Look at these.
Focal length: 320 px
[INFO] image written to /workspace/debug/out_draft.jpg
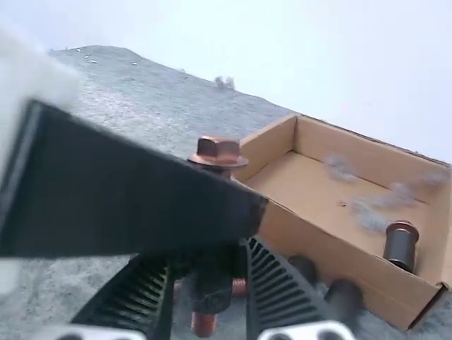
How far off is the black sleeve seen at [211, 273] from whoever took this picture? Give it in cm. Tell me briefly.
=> Looks like 11.5 centimeters.
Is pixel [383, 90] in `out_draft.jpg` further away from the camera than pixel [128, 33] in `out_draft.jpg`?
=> no
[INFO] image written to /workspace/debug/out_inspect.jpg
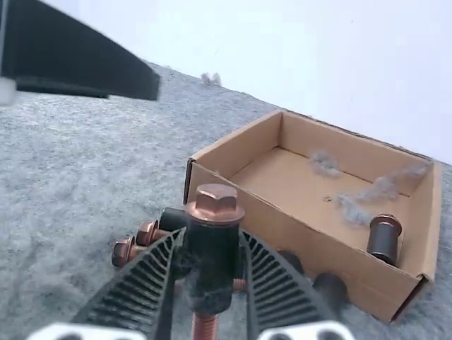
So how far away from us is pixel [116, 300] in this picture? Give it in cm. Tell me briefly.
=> Depth: 8.5 centimeters.
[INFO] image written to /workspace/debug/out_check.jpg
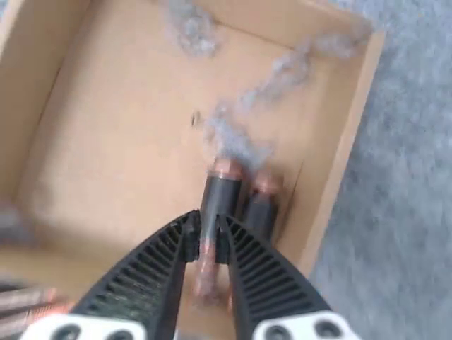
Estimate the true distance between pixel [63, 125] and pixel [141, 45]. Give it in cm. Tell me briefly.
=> ~7.0 centimeters
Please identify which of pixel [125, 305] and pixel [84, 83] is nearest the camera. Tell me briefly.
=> It looks like pixel [125, 305] is nearer.
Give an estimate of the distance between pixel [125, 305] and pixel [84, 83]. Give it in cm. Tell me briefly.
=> Roughly 15.9 centimeters in a straight line.
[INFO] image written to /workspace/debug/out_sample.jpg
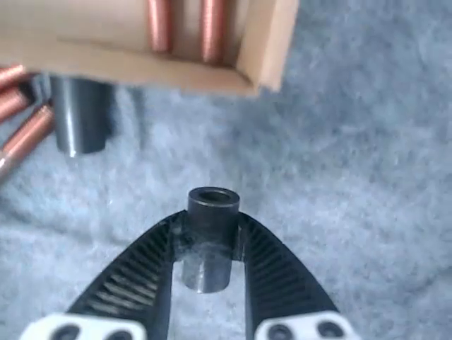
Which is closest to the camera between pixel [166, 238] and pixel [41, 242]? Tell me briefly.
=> Pixel [166, 238] is closest.
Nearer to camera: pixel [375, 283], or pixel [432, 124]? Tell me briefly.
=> pixel [432, 124]
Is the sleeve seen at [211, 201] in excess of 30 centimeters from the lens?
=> no
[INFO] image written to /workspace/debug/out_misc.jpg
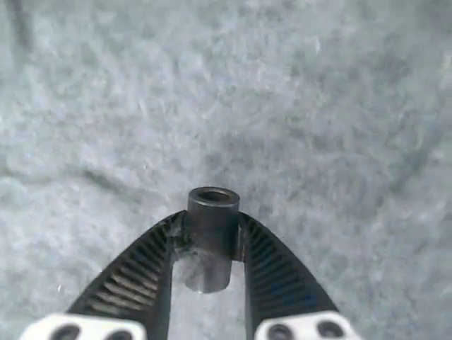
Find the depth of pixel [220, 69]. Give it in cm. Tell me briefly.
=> It's roughly 12.8 centimeters from the lens.
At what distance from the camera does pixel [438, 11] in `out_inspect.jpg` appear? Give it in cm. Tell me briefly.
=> The camera is 35.5 centimeters from pixel [438, 11] in `out_inspect.jpg`.
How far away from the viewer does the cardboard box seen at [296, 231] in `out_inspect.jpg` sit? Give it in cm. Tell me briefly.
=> Depth: 21.0 centimeters.
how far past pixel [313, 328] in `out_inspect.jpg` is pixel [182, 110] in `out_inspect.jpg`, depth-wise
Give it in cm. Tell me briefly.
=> It's 35.3 centimeters deeper.
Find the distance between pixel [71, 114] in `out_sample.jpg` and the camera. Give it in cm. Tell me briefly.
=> That's 12.7 centimeters.
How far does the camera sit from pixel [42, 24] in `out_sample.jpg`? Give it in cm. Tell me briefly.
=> 12.5 centimeters.
